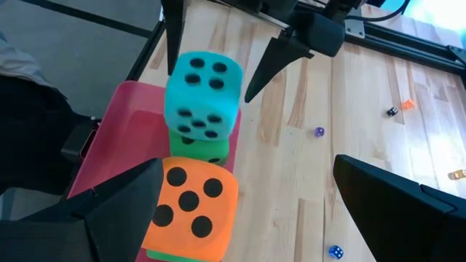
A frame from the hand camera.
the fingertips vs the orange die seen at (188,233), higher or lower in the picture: higher
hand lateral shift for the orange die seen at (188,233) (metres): left by 0.04
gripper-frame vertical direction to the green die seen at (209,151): down
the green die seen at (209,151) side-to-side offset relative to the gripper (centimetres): left by 4
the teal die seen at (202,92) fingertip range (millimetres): 155
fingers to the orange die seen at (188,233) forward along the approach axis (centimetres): 5
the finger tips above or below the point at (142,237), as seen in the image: above
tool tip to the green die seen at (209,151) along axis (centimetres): 18
